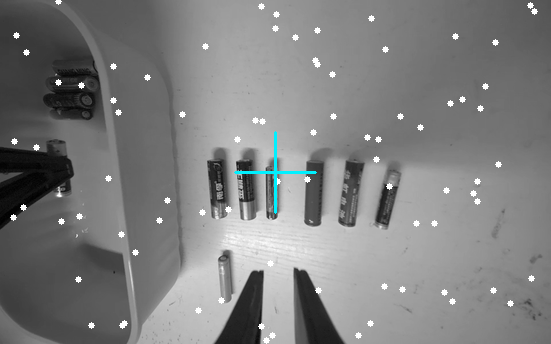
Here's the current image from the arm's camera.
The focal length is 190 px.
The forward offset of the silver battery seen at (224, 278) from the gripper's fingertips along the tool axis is six centimetres.
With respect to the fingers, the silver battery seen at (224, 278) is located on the left.
